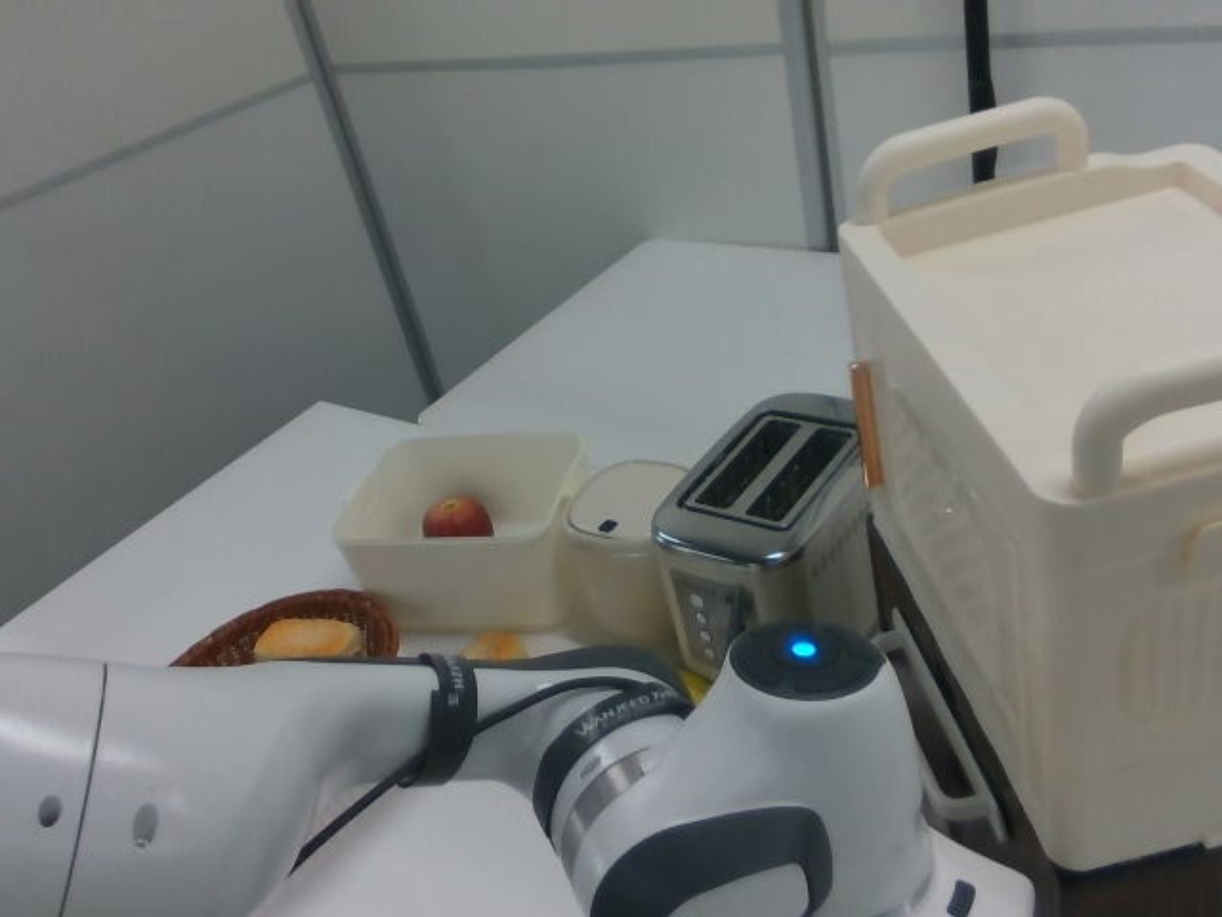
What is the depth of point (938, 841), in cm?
59.6
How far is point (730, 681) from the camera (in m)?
0.529
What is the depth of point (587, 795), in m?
0.539
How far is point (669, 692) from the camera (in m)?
0.602
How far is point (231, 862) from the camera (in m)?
0.420
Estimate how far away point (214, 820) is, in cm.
41.6
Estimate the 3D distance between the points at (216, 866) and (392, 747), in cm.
14.5
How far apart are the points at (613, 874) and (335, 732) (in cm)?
13.5
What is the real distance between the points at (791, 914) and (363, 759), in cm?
20.8
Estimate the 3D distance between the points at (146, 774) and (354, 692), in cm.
12.7
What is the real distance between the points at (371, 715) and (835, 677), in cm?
21.3
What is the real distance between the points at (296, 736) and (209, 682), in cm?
4.0
